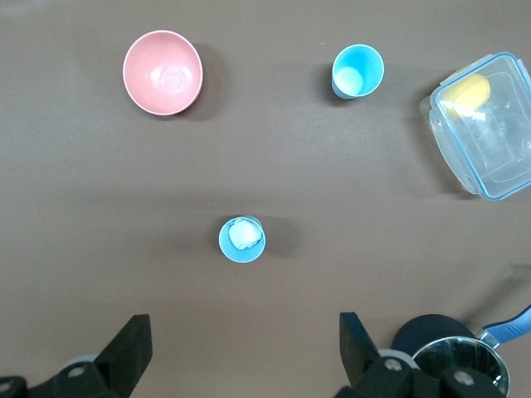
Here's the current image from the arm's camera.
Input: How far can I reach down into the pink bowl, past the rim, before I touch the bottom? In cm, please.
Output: around 4 cm
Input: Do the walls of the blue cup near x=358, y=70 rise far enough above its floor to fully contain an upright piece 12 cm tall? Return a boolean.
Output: false
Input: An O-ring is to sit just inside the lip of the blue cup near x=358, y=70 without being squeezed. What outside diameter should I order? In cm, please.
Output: around 7 cm
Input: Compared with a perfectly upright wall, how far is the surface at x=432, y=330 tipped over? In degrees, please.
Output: around 3°
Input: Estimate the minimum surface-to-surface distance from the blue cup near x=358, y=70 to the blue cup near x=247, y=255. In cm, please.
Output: around 25 cm
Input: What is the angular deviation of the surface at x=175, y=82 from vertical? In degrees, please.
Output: around 89°
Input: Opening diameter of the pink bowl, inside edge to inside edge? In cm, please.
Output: around 12 cm
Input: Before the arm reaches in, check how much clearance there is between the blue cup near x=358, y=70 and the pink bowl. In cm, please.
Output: around 22 cm
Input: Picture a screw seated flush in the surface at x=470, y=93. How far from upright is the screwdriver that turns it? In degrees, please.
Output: around 8°
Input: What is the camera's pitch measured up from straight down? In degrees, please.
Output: around 8°
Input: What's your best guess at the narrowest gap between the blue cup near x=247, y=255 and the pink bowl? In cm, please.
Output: around 21 cm
